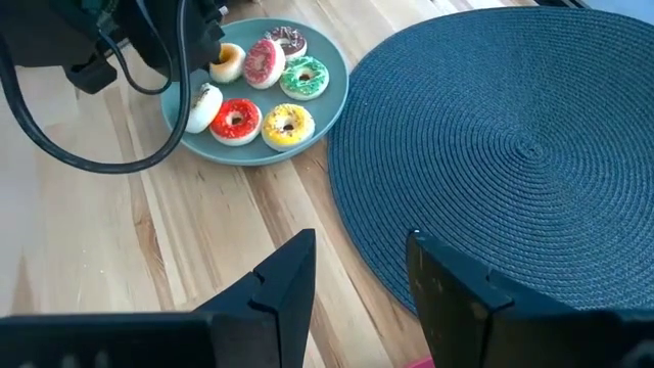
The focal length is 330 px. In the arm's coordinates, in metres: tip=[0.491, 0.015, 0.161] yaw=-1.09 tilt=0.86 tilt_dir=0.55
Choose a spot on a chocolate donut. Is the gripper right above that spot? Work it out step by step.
Chocolate donut: at (284, 35)
Where the gripper would land: (361, 311)
Offset right in the picture ≈ -0.073 m
Offset up in the picture ≈ 0.279 m
Picture right, in the arm's axes = (cos(yaw), sin(yaw)) = (cos(-1.09), sin(-1.09)) = (0.462, -0.887)
Picture up, in the arm's axes = (-sin(yaw), cos(yaw)) = (0.887, 0.462)
Move = offset right · picture right + offset up · picture up = -0.073 · (0.462, -0.887) + 0.279 · (0.887, 0.462) = (0.214, 0.194) m
New position = tip + move = (0.491, 0.015) + (0.214, 0.194) = (0.705, 0.209) m
Length of the move = √(0.214² + 0.194²) = 0.289 m
Lined up (within 0.02 m)? 0.289 ≥ 0.02, so no
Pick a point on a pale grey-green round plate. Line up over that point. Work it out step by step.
Pale grey-green round plate: at (243, 32)
Where the gripper would land: (361, 311)
Offset right in the picture ≈ -0.122 m
Offset up in the picture ≈ 0.292 m
Picture right, in the arm's axes = (cos(yaw), sin(yaw)) = (cos(-1.09), sin(-1.09)) = (0.462, -0.887)
Picture up, in the arm's axes = (-sin(yaw), cos(yaw)) = (0.887, 0.462)
Move = offset right · picture right + offset up · picture up = -0.122 · (0.462, -0.887) + 0.292 · (0.887, 0.462) = (0.203, 0.243) m
New position = tip + move = (0.491, 0.015) + (0.203, 0.243) = (0.694, 0.258) m
Length of the move = √(0.203² + 0.243²) = 0.317 m
Already lined up (within 0.02 m)? 0.317 ≥ 0.02, so no
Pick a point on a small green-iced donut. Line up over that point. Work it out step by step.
Small green-iced donut: at (305, 76)
Where the gripper would land: (361, 311)
Offset right in the picture ≈ -0.051 m
Offset up in the picture ≈ 0.229 m
Picture right, in the arm's axes = (cos(yaw), sin(yaw)) = (cos(-1.09), sin(-1.09)) = (0.462, -0.887)
Picture up, in the arm's axes = (-sin(yaw), cos(yaw)) = (0.887, 0.462)
Move = offset right · picture right + offset up · picture up = -0.051 · (0.462, -0.887) + 0.229 · (0.887, 0.462) = (0.180, 0.151) m
New position = tip + move = (0.491, 0.015) + (0.180, 0.151) = (0.671, 0.166) m
Length of the move = √(0.180² + 0.151²) = 0.235 m
Already lined up (within 0.02 m)? 0.235 ≥ 0.02, so no
